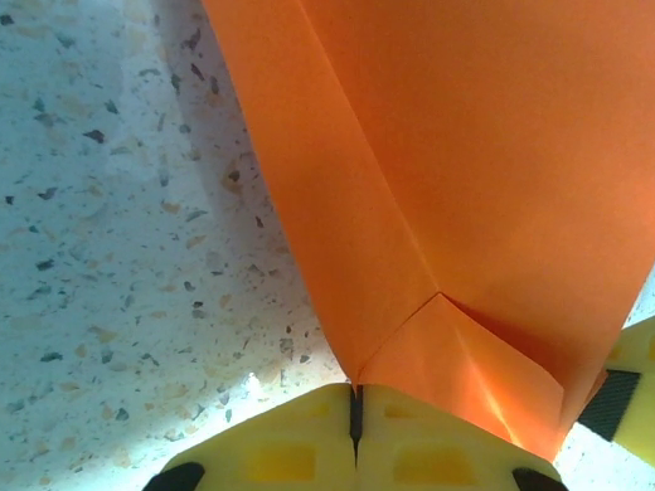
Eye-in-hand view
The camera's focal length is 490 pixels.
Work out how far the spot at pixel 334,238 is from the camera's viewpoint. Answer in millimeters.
About 96 mm from the camera.
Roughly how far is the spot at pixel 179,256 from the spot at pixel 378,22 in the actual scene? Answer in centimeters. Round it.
Somewhere around 5 cm.
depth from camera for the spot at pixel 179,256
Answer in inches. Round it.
Its depth is about 3 in.
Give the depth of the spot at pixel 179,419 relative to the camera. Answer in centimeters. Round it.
Roughly 10 cm from the viewpoint.
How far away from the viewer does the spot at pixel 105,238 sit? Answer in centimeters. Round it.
It's roughly 8 cm from the lens.
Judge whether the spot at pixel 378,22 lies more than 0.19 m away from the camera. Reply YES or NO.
NO.
